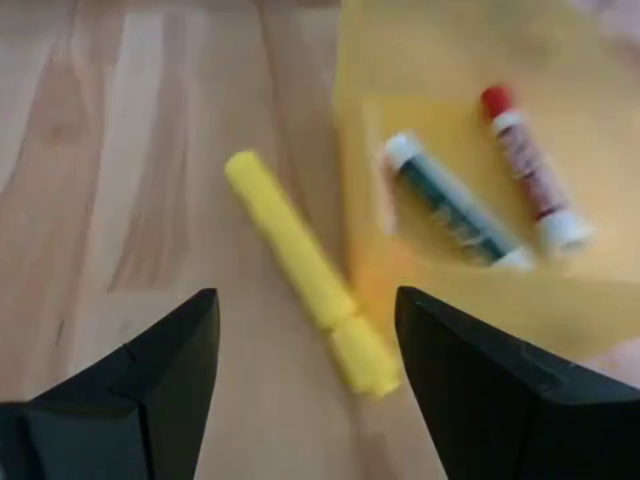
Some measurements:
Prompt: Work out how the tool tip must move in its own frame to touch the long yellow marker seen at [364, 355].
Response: right by 2.2 centimetres, down by 3.9 centimetres, forward by 3.7 centimetres

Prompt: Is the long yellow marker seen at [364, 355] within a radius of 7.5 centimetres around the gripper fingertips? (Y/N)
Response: Y

